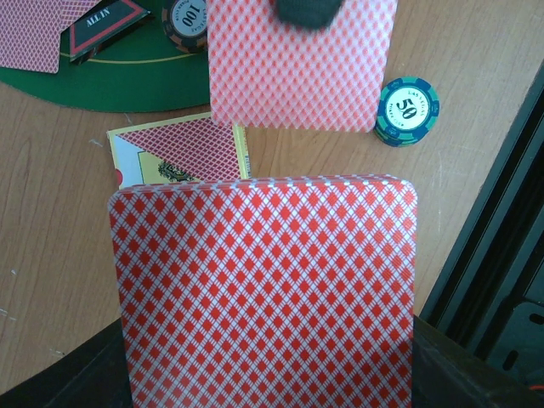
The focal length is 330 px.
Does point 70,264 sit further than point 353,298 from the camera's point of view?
Yes

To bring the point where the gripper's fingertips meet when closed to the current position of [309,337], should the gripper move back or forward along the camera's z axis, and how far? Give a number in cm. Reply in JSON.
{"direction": "back", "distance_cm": 2.6}

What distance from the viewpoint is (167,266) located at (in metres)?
0.07

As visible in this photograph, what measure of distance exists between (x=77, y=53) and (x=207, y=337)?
0.24 metres

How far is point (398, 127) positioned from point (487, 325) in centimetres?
16.3

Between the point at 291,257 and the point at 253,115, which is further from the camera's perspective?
the point at 253,115

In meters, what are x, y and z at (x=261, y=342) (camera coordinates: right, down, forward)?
(-0.002, 0.029, 0.070)

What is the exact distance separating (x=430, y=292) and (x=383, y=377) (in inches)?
8.48

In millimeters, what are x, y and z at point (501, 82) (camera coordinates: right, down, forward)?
(157, -83, 222)

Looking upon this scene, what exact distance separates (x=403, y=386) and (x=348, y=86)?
9.4 centimetres

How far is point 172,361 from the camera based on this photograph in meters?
0.07

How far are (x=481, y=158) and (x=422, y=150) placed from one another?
0.04 metres

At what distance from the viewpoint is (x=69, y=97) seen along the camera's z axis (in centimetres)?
24.6

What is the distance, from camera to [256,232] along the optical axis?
2.63 inches

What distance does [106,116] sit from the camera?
24.8 cm

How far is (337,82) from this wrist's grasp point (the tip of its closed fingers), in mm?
85

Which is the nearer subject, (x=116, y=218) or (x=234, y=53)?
(x=116, y=218)

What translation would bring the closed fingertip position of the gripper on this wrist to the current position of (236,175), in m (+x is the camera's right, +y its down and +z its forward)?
(-0.022, -0.055, 0.128)

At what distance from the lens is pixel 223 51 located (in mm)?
116

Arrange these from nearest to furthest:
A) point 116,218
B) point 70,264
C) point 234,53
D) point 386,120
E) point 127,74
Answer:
point 116,218
point 234,53
point 386,120
point 127,74
point 70,264

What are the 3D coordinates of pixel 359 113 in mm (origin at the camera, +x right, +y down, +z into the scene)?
(33, -34, 121)

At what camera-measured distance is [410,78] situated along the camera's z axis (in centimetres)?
21.1

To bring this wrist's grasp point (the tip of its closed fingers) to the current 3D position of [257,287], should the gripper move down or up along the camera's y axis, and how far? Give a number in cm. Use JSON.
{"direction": "up", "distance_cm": 1.8}

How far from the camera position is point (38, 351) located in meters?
0.28

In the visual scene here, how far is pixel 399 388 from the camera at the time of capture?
0.07 meters

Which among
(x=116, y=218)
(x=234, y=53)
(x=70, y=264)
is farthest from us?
(x=70, y=264)

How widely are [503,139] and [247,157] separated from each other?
0.18 meters
